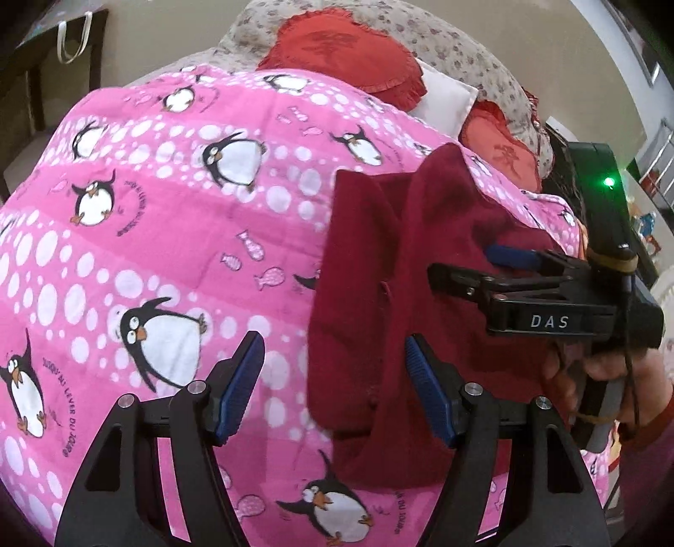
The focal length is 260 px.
I want to know how far the surface at <486, 351> is from the surface at <298, 55>. The distance is about 68.3 centimetres.
I want to know how far the surface at <326, 141> is from the surface at <186, 367>. The distance is about 19.8 centimetres.
I want to know how far the surface at <355, 338> is from the surface at <390, 184>. The distance is about 10.9 centimetres.
The surface at <186, 367> is how far from the camera? 11.4 centimetres or so.
